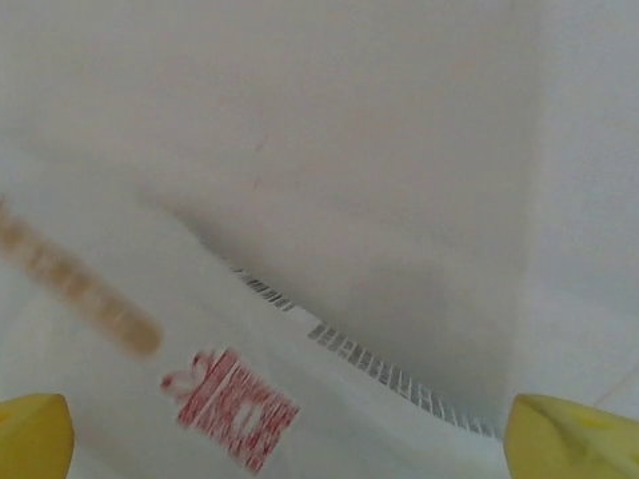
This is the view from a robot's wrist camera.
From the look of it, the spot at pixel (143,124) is 16.7 centimetres from the camera.
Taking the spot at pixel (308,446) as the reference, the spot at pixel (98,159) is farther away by 7.8 centimetres.
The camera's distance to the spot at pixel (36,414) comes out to 8.0 centimetres.
